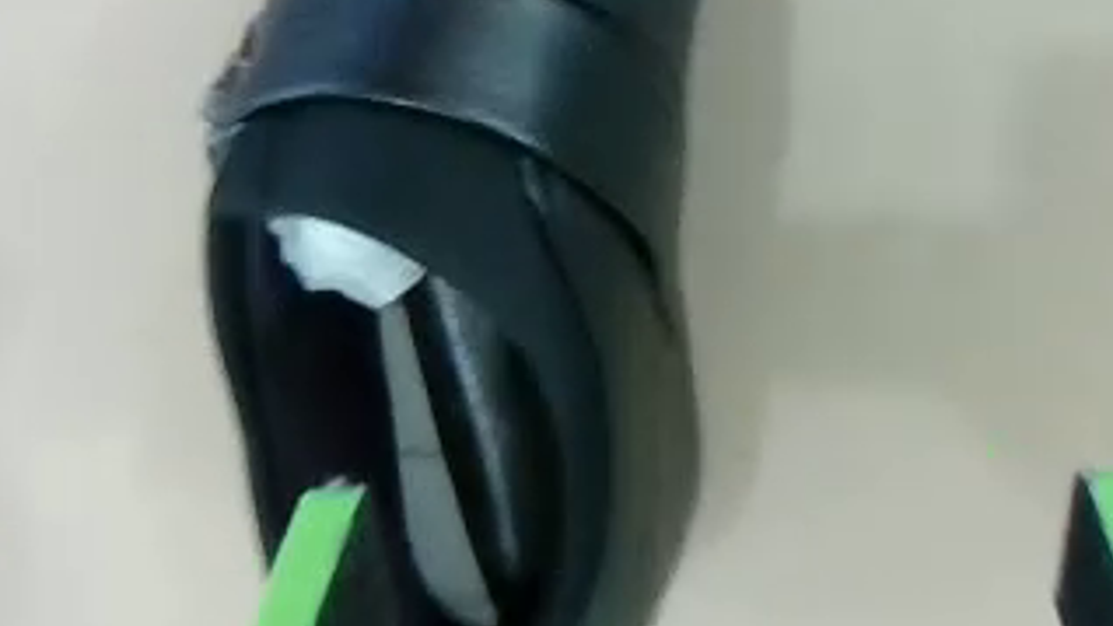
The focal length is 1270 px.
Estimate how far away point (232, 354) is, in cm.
19.7
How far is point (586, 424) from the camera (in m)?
0.174
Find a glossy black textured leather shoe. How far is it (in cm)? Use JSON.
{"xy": [446, 113], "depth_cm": 16.4}
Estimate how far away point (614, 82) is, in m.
0.177
